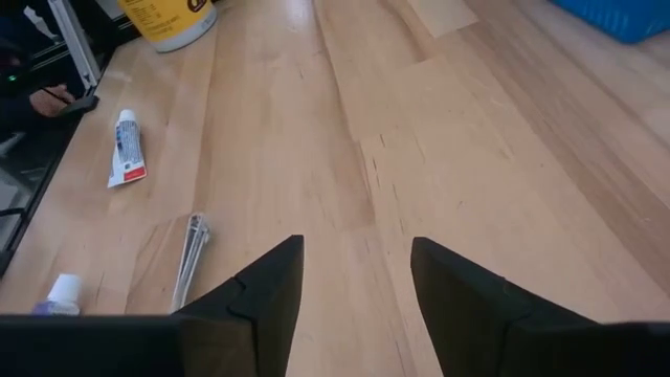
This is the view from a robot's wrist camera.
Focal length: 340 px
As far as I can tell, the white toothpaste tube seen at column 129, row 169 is 0.32m from the camera.
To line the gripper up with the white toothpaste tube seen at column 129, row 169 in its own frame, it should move 0.20m left and 0.04m down.
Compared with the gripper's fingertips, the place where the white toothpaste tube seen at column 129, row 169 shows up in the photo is higher.
